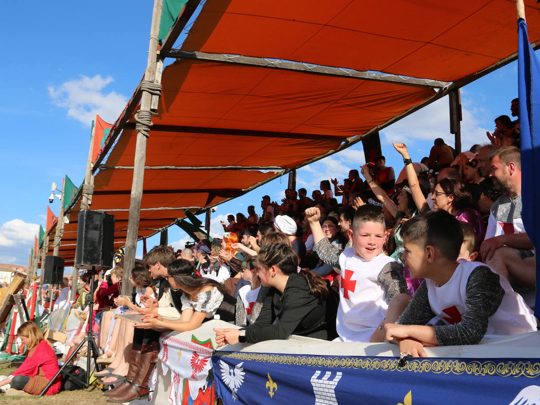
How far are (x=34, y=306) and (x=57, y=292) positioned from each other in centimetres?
588

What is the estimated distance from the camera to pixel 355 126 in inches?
307

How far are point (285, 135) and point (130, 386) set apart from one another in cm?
450

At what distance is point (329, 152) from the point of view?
9307mm

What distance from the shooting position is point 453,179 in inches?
160

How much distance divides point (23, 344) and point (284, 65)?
9.53m

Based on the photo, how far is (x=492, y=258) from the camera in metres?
2.70

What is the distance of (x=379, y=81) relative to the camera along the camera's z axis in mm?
5939

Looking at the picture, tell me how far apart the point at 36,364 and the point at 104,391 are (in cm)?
113

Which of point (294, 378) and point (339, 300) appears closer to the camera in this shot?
point (294, 378)

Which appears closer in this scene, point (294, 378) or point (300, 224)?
point (294, 378)

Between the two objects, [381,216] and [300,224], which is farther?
[300,224]

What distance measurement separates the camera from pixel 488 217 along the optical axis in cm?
405

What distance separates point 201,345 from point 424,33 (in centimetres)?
376

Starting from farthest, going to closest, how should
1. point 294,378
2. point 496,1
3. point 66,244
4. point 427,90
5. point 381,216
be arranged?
point 66,244 → point 427,90 → point 496,1 → point 381,216 → point 294,378

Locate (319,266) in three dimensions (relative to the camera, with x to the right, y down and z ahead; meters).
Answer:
(0.55, 0.71, 5.37)

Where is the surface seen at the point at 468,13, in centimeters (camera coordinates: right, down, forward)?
(188, -179, 457)

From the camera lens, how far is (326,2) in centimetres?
439

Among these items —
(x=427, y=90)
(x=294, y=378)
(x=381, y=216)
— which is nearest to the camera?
(x=294, y=378)

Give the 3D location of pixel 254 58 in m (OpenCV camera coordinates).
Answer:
(-0.17, -1.62, 5.41)

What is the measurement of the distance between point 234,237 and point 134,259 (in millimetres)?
1737

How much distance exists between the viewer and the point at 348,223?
5.18m

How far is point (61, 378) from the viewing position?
6.83 meters
